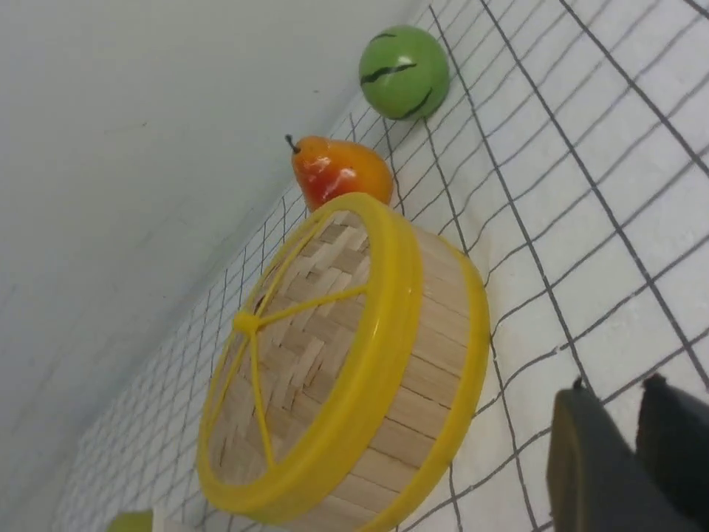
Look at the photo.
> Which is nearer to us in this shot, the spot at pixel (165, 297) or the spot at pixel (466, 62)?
The spot at pixel (466, 62), it seems.
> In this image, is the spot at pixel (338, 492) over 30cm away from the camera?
Yes
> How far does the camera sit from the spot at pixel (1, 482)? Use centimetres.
Looks like 120.5cm.
